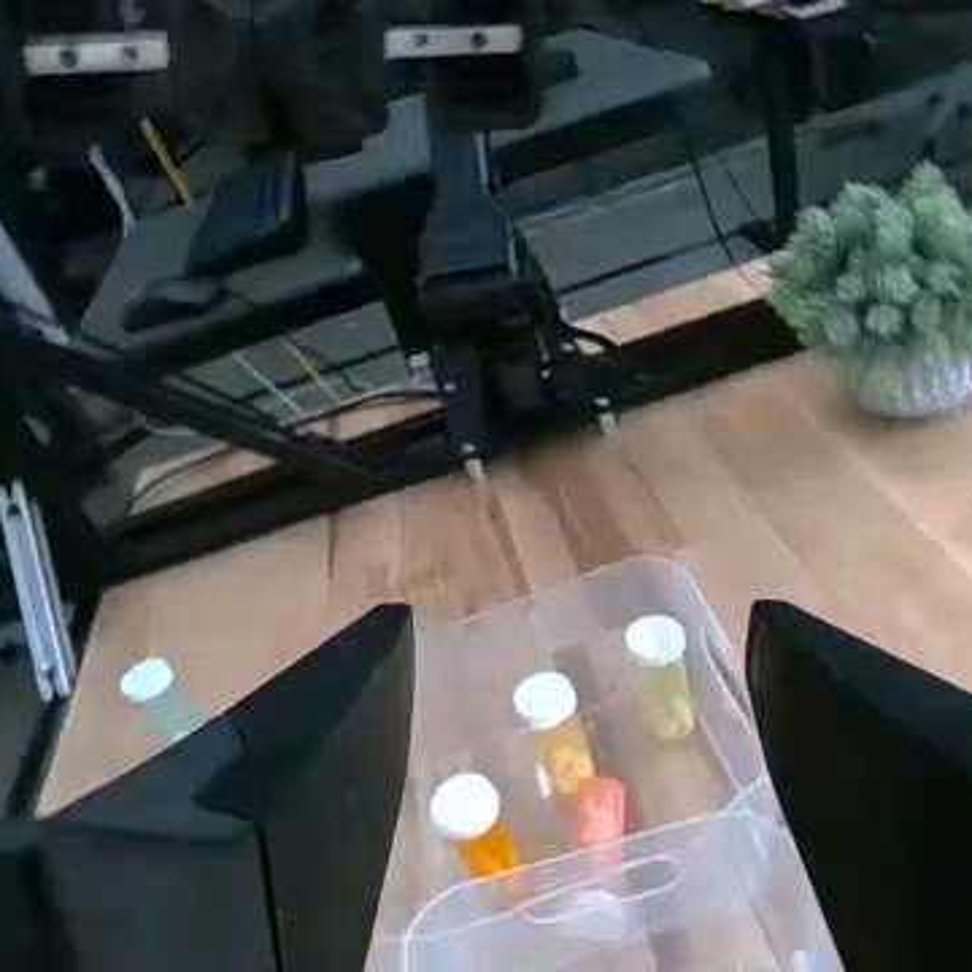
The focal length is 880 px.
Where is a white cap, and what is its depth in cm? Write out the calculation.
Pixel: (465, 800)
Edges: (430, 807), (498, 807)
Size in the image = 498 - 430 = 68 px
Physical size: about 2.7 cm
Distance = focal length * physical size / size in the image = 880 * 2.7 / 68 = 34.9 cm
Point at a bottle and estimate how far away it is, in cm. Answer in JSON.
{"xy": [541, 692], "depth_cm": 38.3}
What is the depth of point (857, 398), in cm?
57.1
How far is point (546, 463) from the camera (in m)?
0.647
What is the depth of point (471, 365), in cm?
65.1
